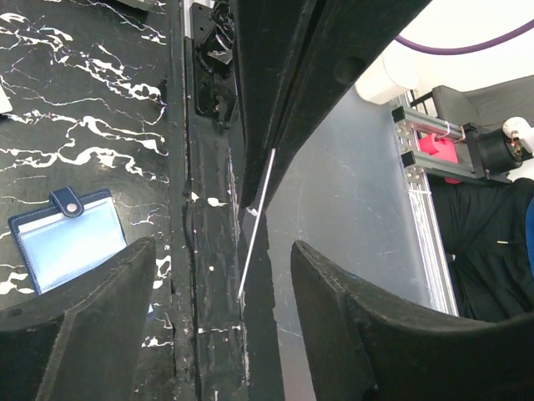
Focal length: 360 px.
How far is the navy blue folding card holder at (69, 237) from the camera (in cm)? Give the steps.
True size ≈ 9.9 cm
Edges: (21, 255), (114, 209)
Apparent size = sqrt((114 - 21)^2 + (255 - 209)^2) = 104 px
Distance = focal length * true size / apparent size = 360 * 9.9 / 104 = 34.3 cm
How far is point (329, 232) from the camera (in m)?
0.597
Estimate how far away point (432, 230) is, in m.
0.762
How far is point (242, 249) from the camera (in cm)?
49.8
